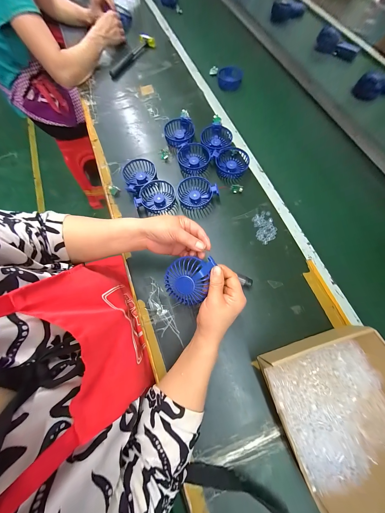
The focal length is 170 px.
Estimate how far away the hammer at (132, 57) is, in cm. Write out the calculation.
Opposite edges: (109, 73), (153, 37)
Real size parallel to the image plane ≈ 21.5 cm
Size in pixels = sqrt((153 - 109)^2 + (73 - 37)^2) = 57 px
Distance from the camera = focal length * real size / size in pixels = 170 * 21.5 / 57 = 64.1 cm
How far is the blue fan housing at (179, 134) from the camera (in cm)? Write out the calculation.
Opposite edges: (179, 117), (178, 148)
Real size parallel to the image plane ≈ 9.2 cm
Size in pixels = sqrt((179 - 178)^2 + (148 - 117)^2) = 31 px
Distance from the camera = focal length * real size / size in pixels = 170 * 9.2 / 31 = 50.5 cm
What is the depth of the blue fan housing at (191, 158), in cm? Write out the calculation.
Opposite edges: (177, 158), (210, 158)
Real size parallel to the image plane ≈ 9.5 cm
Size in pixels = 210 - 177 = 33 px
Distance from the camera = focal length * real size / size in pixels = 170 * 9.5 / 33 = 48.9 cm
